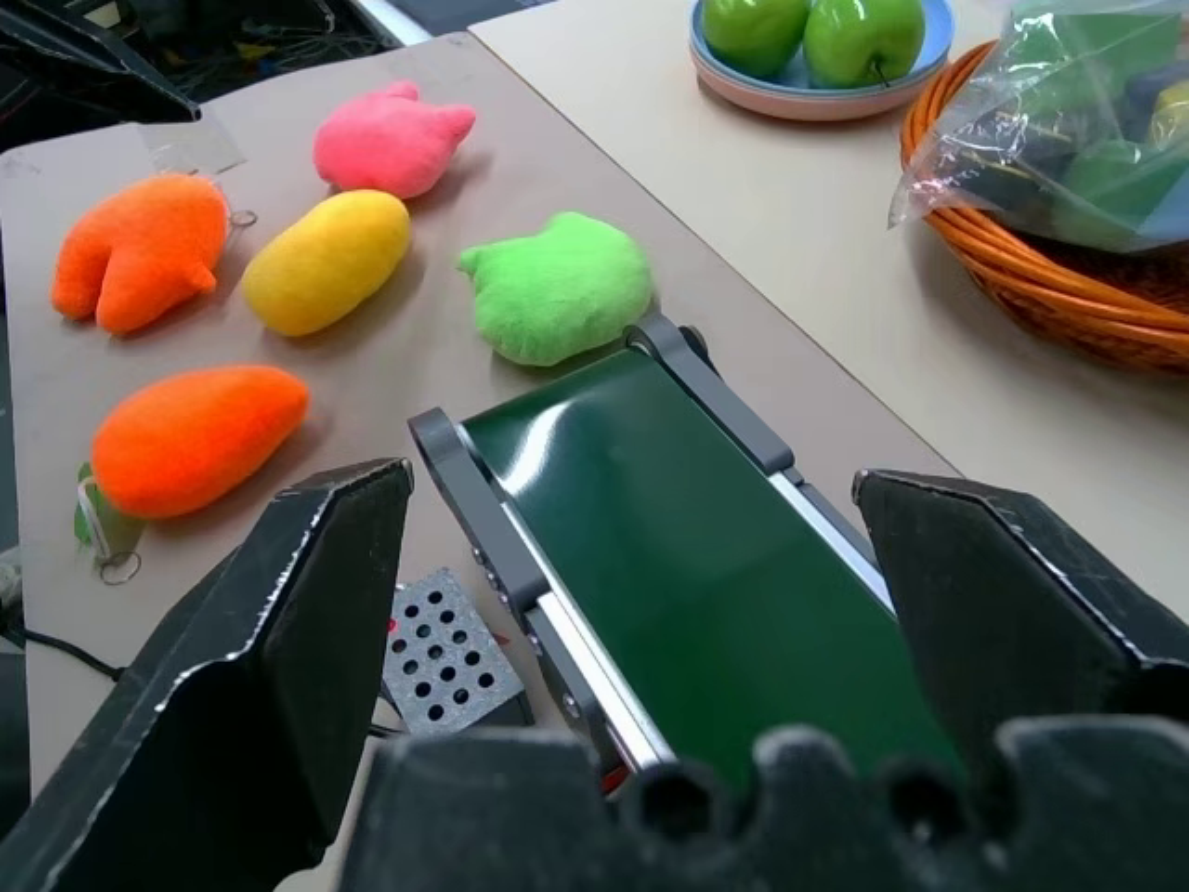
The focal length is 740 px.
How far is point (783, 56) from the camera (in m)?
0.508
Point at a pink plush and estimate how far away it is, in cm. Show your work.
Position in the image: (394, 140)
Endpoints: (329, 117), (448, 165)
Span in the image = √((448 − 329)² + (165 − 117)²) = 128 px
True span ≈ 8.1 cm
Depth = focal length × true span / span in the image = 740 × 8.1 / 128 = 46.8 cm
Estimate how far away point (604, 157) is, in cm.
50.8
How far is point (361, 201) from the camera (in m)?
0.408
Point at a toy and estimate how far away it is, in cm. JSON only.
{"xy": [140, 249], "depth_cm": 40.6}
